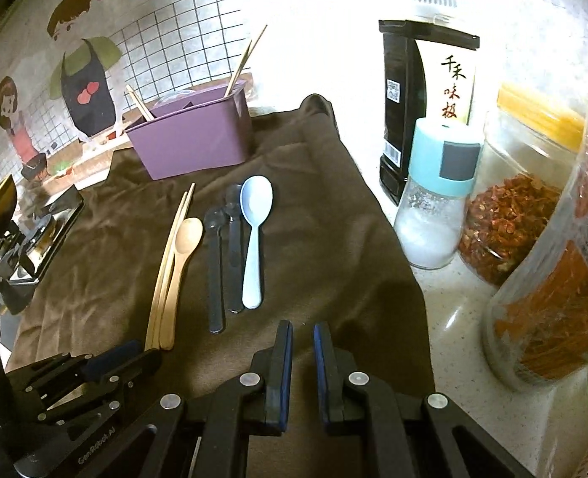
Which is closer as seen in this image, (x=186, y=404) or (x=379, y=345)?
(x=186, y=404)

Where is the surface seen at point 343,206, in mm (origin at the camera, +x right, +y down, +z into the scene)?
(42, -28, 217)

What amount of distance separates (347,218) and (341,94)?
1.099 feet

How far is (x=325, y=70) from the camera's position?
393 millimetres

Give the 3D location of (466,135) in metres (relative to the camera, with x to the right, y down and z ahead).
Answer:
(0.109, -0.070, 0.130)

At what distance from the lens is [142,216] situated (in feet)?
1.031

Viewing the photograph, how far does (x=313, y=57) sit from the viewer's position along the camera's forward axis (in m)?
0.376

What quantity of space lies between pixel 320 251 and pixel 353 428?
0.167 m

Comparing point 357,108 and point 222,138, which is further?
point 357,108

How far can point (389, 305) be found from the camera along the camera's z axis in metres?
0.142

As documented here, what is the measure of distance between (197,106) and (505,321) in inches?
15.05

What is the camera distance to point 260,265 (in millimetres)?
217

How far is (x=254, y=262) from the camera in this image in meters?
0.217

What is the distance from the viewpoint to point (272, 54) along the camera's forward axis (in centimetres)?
37.7

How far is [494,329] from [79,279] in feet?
1.432

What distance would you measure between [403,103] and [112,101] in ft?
1.906

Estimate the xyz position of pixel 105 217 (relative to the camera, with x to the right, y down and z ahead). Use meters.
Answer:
(-0.298, -0.040, 0.332)

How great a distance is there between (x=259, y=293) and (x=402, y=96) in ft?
0.663

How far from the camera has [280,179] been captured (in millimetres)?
311

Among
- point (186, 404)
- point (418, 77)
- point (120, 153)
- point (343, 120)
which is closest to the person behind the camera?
point (186, 404)

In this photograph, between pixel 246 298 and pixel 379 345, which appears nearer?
pixel 379 345

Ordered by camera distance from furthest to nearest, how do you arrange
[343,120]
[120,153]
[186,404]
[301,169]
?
[120,153], [343,120], [301,169], [186,404]

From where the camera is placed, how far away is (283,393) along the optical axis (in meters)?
0.069
